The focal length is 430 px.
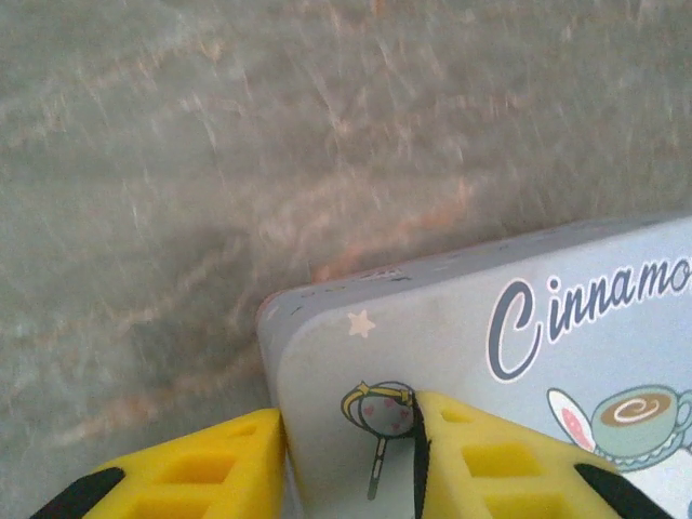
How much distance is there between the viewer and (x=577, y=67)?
0.650 feet

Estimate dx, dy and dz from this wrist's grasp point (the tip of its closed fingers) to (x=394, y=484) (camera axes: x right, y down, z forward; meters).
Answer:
(0.011, 0.016, 0.002)

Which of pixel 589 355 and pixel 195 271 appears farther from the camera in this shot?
pixel 195 271

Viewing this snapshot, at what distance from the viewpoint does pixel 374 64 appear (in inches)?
6.64

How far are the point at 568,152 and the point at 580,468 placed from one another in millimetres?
174

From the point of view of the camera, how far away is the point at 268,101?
15.7 cm

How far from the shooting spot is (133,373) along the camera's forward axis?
0.477 feet

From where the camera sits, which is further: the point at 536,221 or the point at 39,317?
the point at 536,221

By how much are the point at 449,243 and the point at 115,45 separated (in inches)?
5.64

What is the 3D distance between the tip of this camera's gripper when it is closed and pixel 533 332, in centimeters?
5.0

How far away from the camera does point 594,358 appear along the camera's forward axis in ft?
0.358

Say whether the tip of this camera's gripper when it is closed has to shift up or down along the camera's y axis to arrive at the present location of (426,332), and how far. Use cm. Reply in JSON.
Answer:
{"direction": "up", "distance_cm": 1.9}

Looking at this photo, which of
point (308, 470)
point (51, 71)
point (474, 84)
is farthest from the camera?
point (474, 84)

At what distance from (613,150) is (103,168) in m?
0.223

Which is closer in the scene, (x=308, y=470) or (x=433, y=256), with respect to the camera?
(x=308, y=470)

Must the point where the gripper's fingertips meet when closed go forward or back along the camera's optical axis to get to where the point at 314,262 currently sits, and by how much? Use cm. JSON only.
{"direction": "forward", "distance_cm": 6.9}

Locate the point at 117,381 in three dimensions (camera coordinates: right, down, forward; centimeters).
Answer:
(-7.6, 4.1, 14.4)

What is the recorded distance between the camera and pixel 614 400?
0.112 metres

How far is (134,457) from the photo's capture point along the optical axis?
0.069 m

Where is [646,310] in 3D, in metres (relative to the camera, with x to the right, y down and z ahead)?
(0.082, 0.013, 0.113)

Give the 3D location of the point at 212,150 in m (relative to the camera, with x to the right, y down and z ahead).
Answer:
(-0.046, -0.039, 0.152)

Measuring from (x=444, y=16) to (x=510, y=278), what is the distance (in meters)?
0.132

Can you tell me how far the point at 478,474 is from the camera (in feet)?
0.234

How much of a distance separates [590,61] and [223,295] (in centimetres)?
19.9

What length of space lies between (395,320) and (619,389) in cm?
6.9

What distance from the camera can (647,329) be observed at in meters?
0.113

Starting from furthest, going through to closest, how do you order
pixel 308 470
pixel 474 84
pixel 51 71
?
1. pixel 474 84
2. pixel 51 71
3. pixel 308 470
